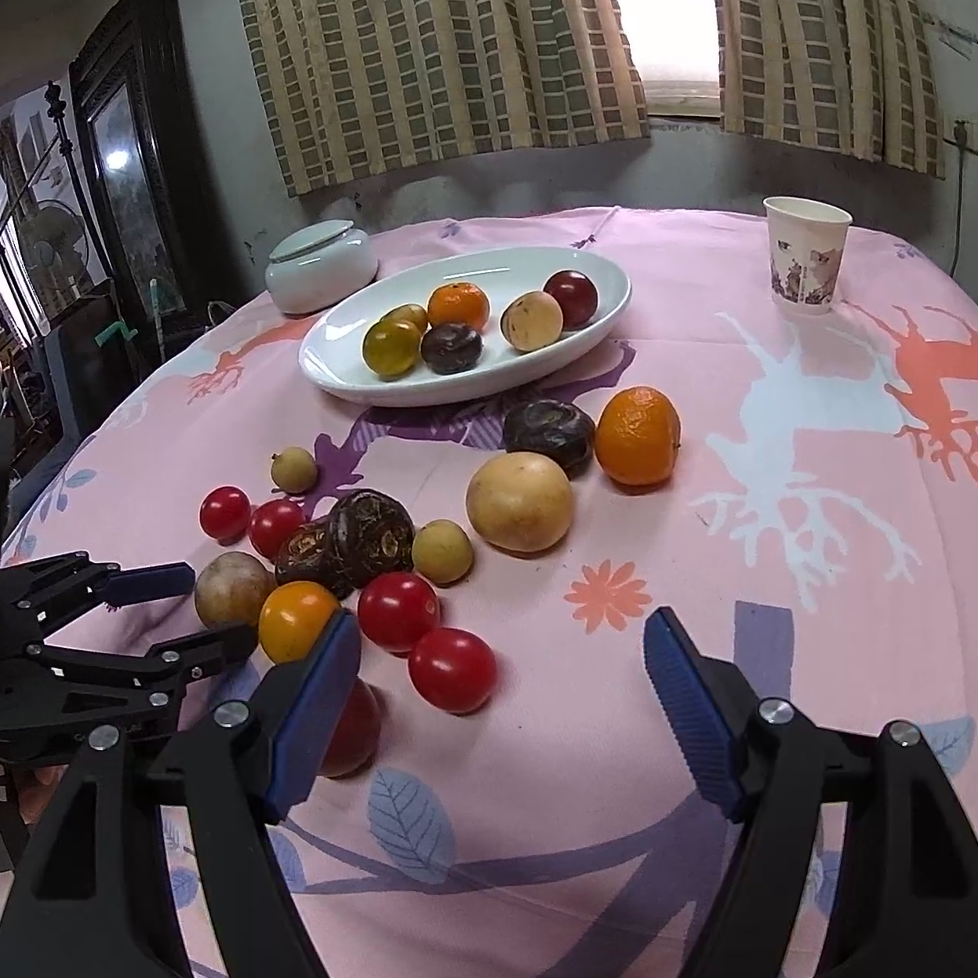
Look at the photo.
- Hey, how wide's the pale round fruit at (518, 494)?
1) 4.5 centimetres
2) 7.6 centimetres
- 1
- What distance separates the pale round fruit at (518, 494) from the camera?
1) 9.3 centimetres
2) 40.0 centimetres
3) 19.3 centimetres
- 3
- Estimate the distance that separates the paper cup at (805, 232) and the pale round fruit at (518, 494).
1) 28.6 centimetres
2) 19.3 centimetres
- 1
